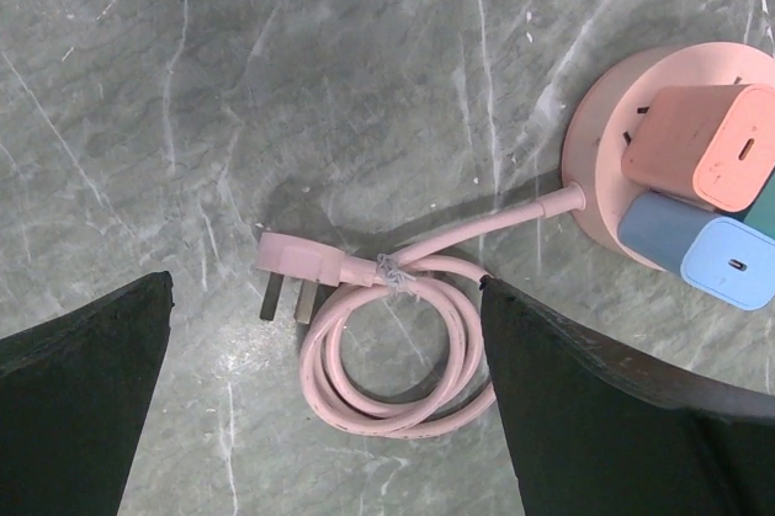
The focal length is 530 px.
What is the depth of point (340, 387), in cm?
25.8
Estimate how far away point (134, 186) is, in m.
0.231
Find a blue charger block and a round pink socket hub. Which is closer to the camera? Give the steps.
Blue charger block: pixel (690, 239), depth ≈ 19.1 cm
Round pink socket hub: pixel (715, 63), depth ≈ 21.8 cm
Depths: 19.1 < 21.8
Answer: blue charger block
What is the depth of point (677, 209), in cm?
20.3
